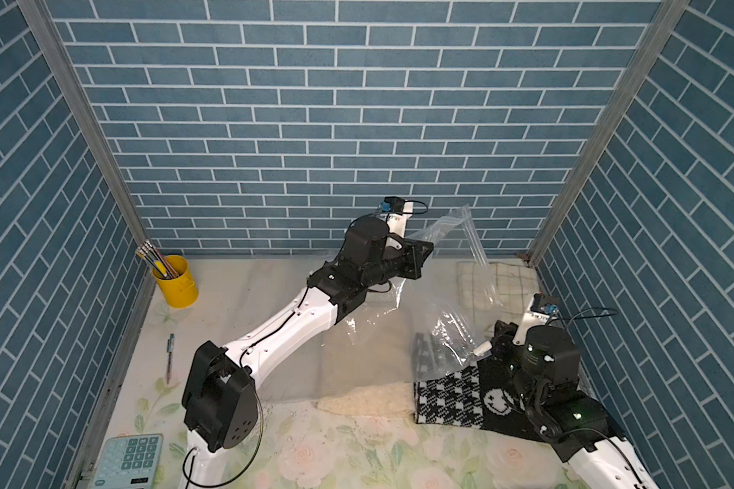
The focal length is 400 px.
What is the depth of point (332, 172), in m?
1.029
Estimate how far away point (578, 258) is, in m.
1.066
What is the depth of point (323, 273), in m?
0.649
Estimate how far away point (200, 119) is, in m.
0.932
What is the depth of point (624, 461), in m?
0.484
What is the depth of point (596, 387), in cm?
100.2
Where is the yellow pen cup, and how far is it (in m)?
(180, 292), 1.058 m
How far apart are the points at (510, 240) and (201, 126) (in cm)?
93.4
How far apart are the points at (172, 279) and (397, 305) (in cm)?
59.7
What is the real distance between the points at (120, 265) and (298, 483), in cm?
74.1
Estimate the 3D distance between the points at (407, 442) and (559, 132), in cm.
81.1
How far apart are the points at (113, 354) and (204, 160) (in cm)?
56.2
